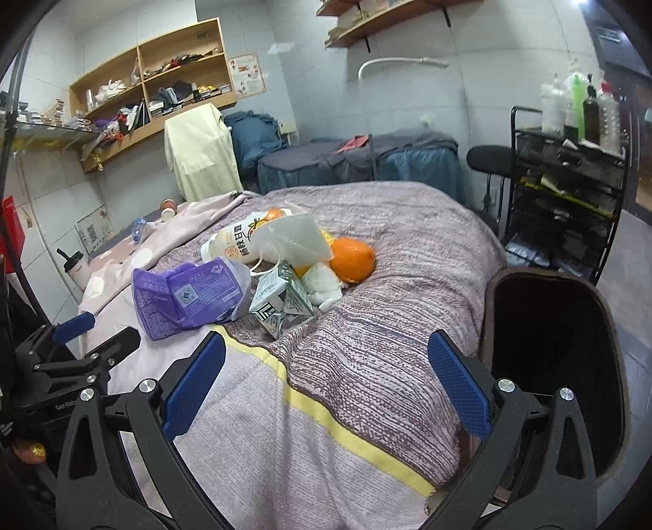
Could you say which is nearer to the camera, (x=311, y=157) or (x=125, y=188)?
(x=311, y=157)

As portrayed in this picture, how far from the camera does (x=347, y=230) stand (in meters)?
0.385

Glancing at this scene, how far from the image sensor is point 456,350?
0.087 m

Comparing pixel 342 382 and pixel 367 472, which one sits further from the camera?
pixel 342 382

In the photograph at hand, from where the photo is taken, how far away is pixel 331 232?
0.397m

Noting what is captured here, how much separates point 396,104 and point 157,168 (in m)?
1.986

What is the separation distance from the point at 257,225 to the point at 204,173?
146.1 cm

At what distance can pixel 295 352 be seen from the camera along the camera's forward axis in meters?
0.193

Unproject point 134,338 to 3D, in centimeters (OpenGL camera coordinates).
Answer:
(-14.6, -5.7, -14.2)

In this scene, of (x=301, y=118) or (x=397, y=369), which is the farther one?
(x=301, y=118)

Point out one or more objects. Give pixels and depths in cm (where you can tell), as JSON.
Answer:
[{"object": "crumpled tissue", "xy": [324, 285], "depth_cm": 29.9}, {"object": "dark bin", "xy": [550, 359]}, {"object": "orange", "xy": [353, 255], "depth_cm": 30.1}]

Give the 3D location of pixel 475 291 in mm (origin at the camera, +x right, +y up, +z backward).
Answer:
(157, -30, -233)

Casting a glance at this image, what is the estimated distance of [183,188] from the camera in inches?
56.52

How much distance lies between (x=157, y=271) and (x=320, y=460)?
0.555m

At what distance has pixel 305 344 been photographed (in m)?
0.196

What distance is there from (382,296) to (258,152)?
2290 millimetres

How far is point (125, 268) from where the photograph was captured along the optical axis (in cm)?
51.1

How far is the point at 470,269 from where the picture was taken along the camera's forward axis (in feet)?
0.811
